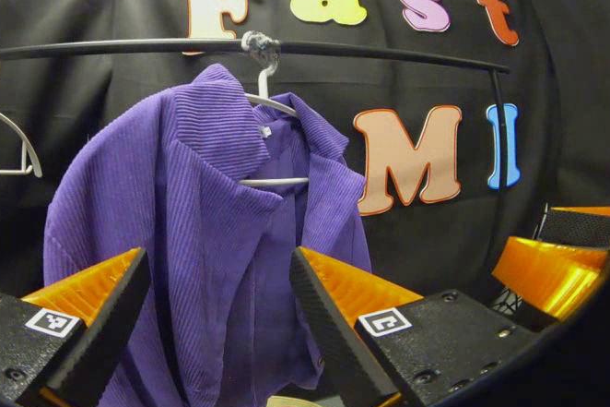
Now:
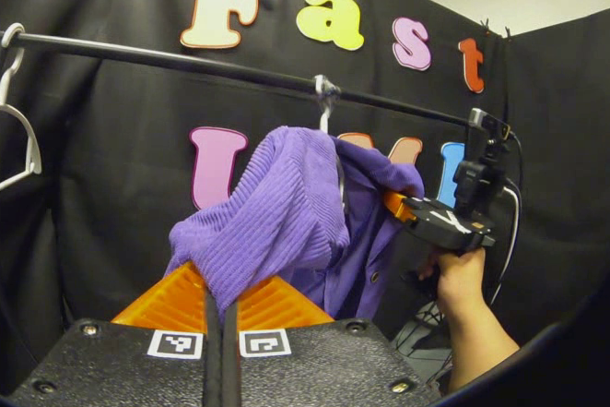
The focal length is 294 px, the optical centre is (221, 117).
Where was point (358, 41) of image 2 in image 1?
[361, 14]
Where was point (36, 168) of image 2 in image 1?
[35, 170]
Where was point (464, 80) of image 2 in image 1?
[494, 34]
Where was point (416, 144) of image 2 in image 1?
[452, 112]
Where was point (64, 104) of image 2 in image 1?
[77, 124]
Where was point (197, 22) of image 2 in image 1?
[193, 30]
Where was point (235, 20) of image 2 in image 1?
[228, 20]
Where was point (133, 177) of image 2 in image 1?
hidden
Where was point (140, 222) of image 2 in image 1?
hidden
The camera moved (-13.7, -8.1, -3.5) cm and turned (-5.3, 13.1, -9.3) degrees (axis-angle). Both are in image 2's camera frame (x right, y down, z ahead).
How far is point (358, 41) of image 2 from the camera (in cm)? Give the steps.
Match in image 1: (361, 14)
Lens distortion: too large to triangulate
Estimated depth ≈ 80.3 cm
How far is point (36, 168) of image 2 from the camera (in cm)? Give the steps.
Match in image 1: (35, 170)
Lens distortion: too large to triangulate
Estimated depth ≈ 36.7 cm
